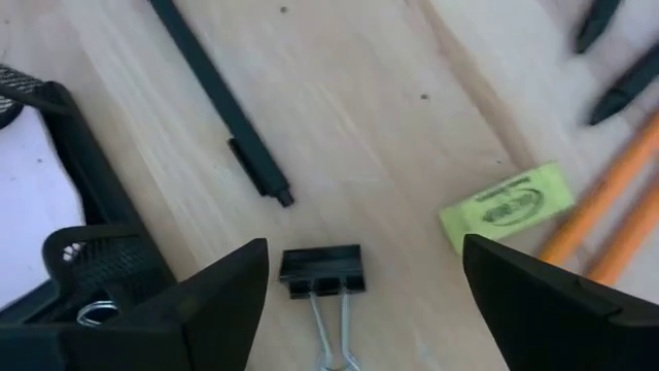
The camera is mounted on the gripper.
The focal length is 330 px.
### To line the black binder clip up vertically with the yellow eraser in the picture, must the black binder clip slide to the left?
No

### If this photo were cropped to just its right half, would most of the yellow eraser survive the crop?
Yes

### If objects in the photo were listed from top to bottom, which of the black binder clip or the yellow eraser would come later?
The black binder clip

